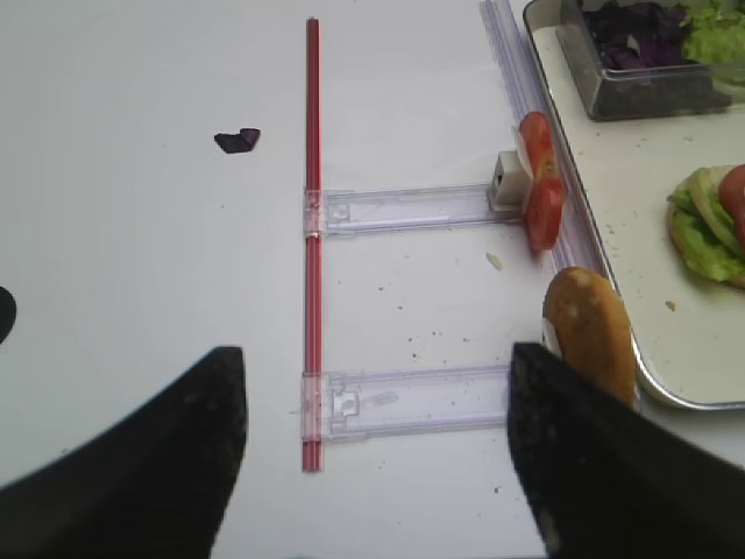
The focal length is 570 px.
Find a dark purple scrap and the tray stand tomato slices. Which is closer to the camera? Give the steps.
Dark purple scrap: at (239, 140), depth ~ 45.2 cm
Tray stand tomato slices: at (541, 179), depth ~ 35.2 cm
Depths: 35.2 < 45.2
Closer to the camera: tray stand tomato slices
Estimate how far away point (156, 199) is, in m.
0.422
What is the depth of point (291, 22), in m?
0.534
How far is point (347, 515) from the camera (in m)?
0.301
